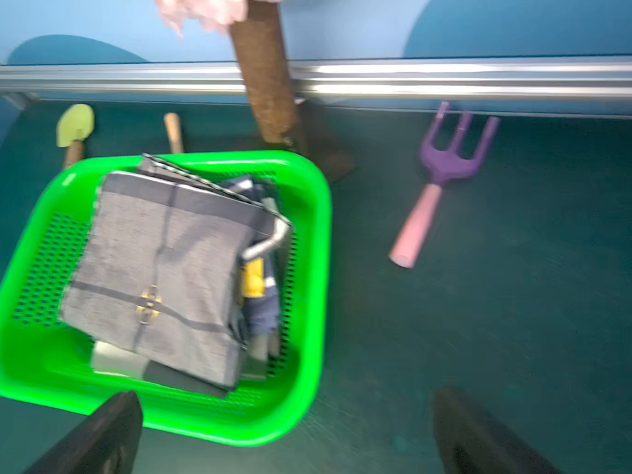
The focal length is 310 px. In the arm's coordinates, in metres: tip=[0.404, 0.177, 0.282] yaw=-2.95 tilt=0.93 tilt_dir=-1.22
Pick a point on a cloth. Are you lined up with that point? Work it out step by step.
Cloth: at (151, 290)
Going straight down, the gripper lands at: (333, 407)
Offset right in the image ≈ -0.190 m
Offset up in the image ≈ 0.110 m
Image right, in the arm's axes = (cos(yaw), sin(yaw)) = (cos(-2.95), sin(-2.95)) = (-0.982, -0.190)
Image up, in the arm's axes = (-sin(yaw), cos(yaw)) = (0.190, -0.982)
Move = offset right × image right + offset up × image up = -0.190 × (-0.982, -0.190) + 0.110 × (0.190, -0.982) = (0.207, -0.072) m
New position = tip + move = (0.404, 0.177) + (0.207, -0.072) = (0.611, 0.105) m
Length of the move = √(0.207² + (-0.072)²) = 0.219 m
Lined up (within 0.02 m)? 0.219 ≥ 0.02, so no
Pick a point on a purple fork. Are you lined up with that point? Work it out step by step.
Purple fork: at (447, 167)
Going straight down, the gripper lands at: (333, 407)
Offset right in the image ≈ 0.163 m
Offset up in the image ≈ 0.257 m
Image right, in the arm's axes = (cos(yaw), sin(yaw)) = (cos(-2.95), sin(-2.95)) = (-0.982, -0.190)
Image up, in the arm's axes = (-sin(yaw), cos(yaw)) = (0.190, -0.982)
Move = offset right × image right + offset up × image up = 0.163 × (-0.982, -0.190) + 0.257 × (0.190, -0.982) = (-0.111, -0.283) m
New position = tip + move = (0.404, 0.177) + (-0.111, -0.283) = (0.293, -0.106) m
Length of the move = √((-0.111)² + (-0.283)²) = 0.304 m
Lined up (within 0.02 m)? 0.304 ≥ 0.02, so no
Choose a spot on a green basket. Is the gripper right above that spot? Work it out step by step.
Green basket: at (34, 356)
Going straight down, the gripper lands at: (333, 407)
Offset right in the image ≈ -0.323 m
Offset up in the image ≈ 0.046 m
Image right, in the arm's axes = (cos(yaw), sin(yaw)) = (cos(-2.95), sin(-2.95)) = (-0.982, -0.190)
Image up, in the arm's axes = (-sin(yaw), cos(yaw)) = (0.190, -0.982)
Move = offset right × image right + offset up × image up = -0.323 × (-0.982, -0.190) + 0.046 × (0.190, -0.982) = (0.326, 0.016) m
New position = tip + move = (0.404, 0.177) + (0.326, 0.016) = (0.730, 0.193) m
Length of the move = √(0.326² + 0.016²) = 0.326 m
Lined up (within 0.02 m)? 0.326 ≥ 0.02, so no
